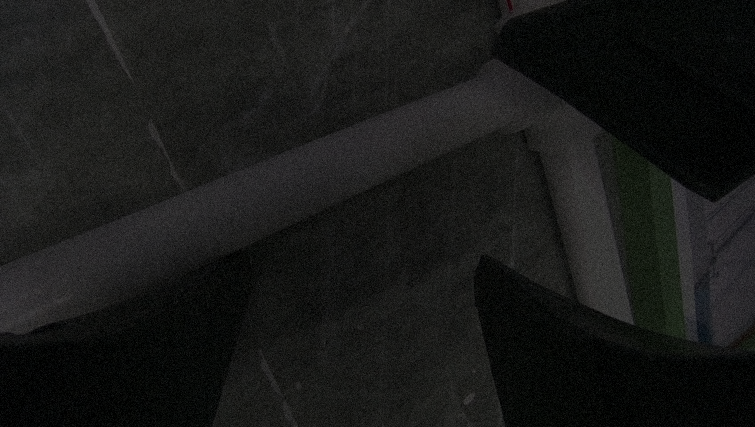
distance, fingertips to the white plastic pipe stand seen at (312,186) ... 1.4 in
